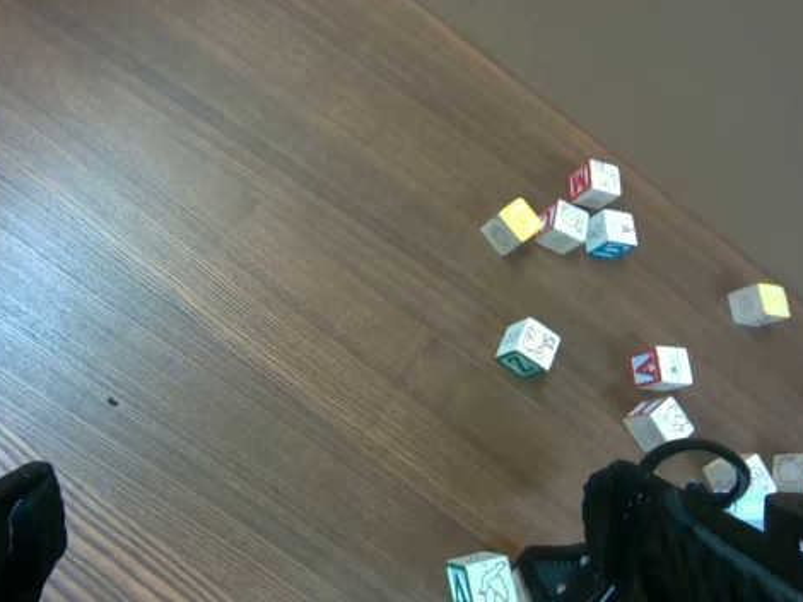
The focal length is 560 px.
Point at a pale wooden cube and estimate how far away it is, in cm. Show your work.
Pixel: (756, 301)
Endpoints: (753, 284), (763, 324)
Size in the image = √((763 − 753)² + (324 − 284)²) = 41 px
Physical size ≈ 3.7 cm
Distance = focal length × physical size ÷ size in the image = 560 × 3.7 ÷ 41 = 50.5 cm
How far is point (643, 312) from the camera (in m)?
0.484
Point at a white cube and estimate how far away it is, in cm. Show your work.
Pixel: (658, 423)
Endpoints: (634, 439), (680, 410)
Size in the image = √((680 − 634)² + (439 − 410)²) = 54 px
Physical size ≈ 4.0 cm
Distance = focal length × physical size ÷ size in the image = 560 × 4.0 ÷ 54 = 41.5 cm
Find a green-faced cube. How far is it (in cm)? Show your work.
Pixel: (532, 342)
Endpoints: (516, 373), (540, 324)
Size in the image = √((540 − 516)² + (373 − 324)²) = 55 px
Physical size ≈ 4.1 cm
Distance = focal length × physical size ÷ size in the image = 560 × 4.1 ÷ 55 = 41.7 cm
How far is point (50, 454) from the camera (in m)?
0.322
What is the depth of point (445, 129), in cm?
49.4
